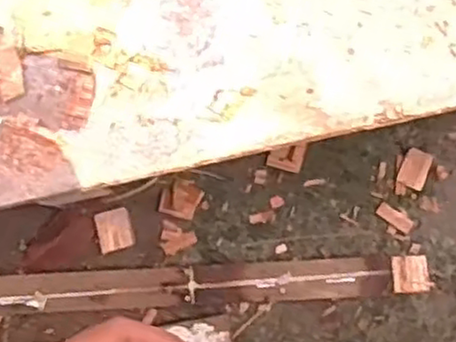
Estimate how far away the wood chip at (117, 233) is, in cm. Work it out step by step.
Edges: (108, 210), (119, 250)
Physical size ≈ 7.1 cm
Size in pixels = √((119 − 108)² + (250 − 210)²) = 41 px
Focal length ≈ 690 px
Distance = focal length × physical size ÷ size in pixels = 690 × 7.1 ÷ 41 = 119.5 cm
